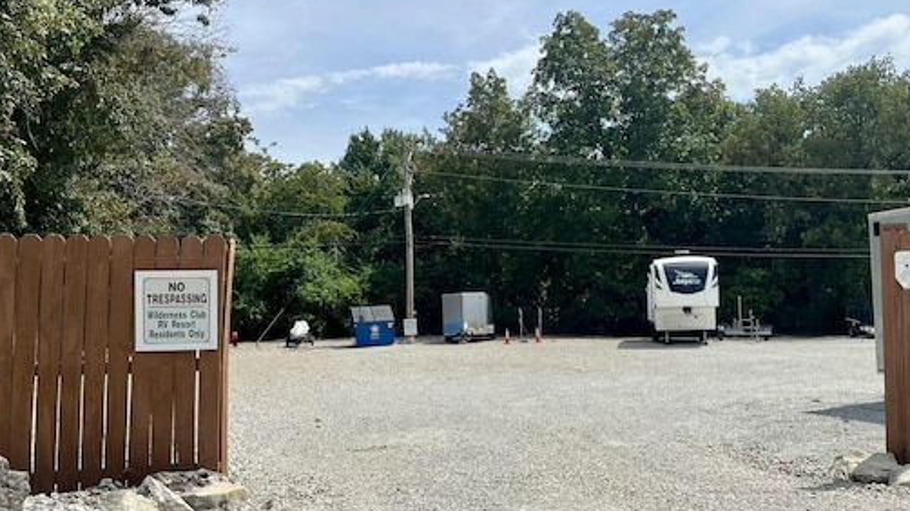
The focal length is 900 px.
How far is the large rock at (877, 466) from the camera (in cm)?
684.4
